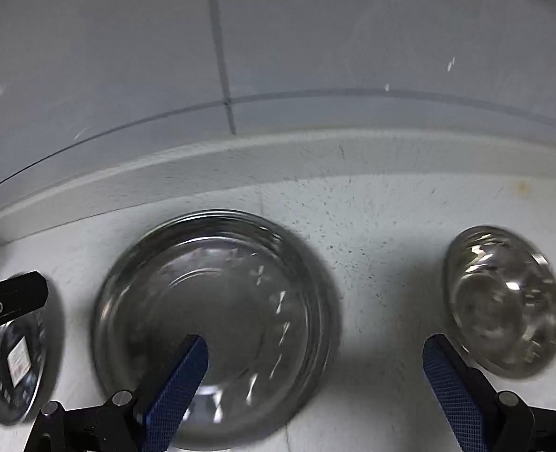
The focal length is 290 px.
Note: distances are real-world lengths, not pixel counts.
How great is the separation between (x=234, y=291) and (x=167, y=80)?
0.561 ft

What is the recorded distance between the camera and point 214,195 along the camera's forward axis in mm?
271

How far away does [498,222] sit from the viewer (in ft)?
0.768

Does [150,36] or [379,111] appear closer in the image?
[150,36]

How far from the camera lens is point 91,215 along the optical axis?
10.72 inches

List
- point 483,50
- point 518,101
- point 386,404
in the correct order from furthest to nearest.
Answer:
point 518,101 → point 483,50 → point 386,404

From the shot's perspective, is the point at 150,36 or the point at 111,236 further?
the point at 111,236

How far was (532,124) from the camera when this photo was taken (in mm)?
229

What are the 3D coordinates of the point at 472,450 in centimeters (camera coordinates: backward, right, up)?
(-4.8, 5.4, -6.3)

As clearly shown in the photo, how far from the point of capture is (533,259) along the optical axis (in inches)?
6.48

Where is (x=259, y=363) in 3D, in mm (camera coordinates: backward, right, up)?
(-174, -14, -90)

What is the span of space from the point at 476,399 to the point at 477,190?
27.8 centimetres

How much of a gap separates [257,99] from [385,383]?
23.0 cm

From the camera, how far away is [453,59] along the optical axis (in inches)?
7.29

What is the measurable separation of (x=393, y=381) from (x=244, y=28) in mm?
263

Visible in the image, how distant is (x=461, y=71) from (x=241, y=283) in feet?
0.869

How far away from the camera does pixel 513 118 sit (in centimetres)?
22.7

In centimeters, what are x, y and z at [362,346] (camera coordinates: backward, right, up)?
(-17.7, 5.6, -8.1)

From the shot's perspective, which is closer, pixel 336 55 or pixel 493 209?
pixel 336 55

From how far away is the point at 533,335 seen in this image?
0.146 meters

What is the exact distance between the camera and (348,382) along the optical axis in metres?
0.162

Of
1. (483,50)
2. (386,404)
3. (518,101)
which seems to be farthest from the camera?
(518,101)

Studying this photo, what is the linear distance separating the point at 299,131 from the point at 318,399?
0.211 m
